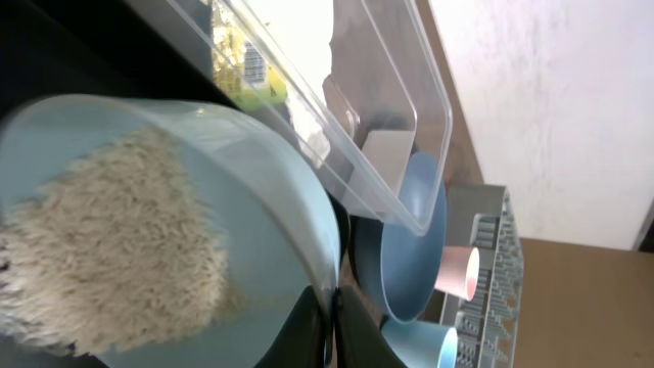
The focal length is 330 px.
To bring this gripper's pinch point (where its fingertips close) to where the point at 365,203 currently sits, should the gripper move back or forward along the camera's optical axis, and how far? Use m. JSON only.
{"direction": "forward", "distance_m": 0.159}

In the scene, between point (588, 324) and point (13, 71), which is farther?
point (588, 324)

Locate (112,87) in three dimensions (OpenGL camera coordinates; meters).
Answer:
(-0.112, 0.050, -0.170)

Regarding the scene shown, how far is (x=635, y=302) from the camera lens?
0.91 metres

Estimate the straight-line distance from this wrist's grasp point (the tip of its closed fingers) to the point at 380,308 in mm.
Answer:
282

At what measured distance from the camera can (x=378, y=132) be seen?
352 millimetres

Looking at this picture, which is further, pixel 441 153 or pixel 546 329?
pixel 546 329

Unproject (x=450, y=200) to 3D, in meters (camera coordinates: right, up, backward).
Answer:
(0.232, -0.032, -0.638)

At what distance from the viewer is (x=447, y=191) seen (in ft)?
2.12

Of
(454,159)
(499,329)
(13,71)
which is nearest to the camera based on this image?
(13,71)

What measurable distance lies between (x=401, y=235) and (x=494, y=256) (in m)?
0.21

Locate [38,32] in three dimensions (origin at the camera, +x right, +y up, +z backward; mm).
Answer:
(-128, 67, -145)

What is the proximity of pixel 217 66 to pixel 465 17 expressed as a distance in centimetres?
49.3

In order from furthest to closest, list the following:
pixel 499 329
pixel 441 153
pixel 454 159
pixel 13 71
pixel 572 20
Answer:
pixel 499 329
pixel 454 159
pixel 572 20
pixel 441 153
pixel 13 71

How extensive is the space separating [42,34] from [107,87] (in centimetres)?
3.1

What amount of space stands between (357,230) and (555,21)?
0.44 meters

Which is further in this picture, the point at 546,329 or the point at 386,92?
the point at 546,329

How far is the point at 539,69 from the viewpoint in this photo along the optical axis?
55.7 cm

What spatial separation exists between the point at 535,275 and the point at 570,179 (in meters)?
0.43

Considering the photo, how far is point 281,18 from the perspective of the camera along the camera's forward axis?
0.23m

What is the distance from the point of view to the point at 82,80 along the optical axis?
0.520ft

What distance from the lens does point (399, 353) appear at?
16.28 inches

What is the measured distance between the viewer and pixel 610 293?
948mm

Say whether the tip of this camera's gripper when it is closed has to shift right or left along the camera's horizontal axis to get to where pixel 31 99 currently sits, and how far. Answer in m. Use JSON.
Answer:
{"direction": "left", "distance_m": 0.129}

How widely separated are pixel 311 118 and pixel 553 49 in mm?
538

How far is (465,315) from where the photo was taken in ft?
1.76

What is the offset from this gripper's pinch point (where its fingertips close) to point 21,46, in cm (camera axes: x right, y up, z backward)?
(-13.1, 9.3, -4.6)
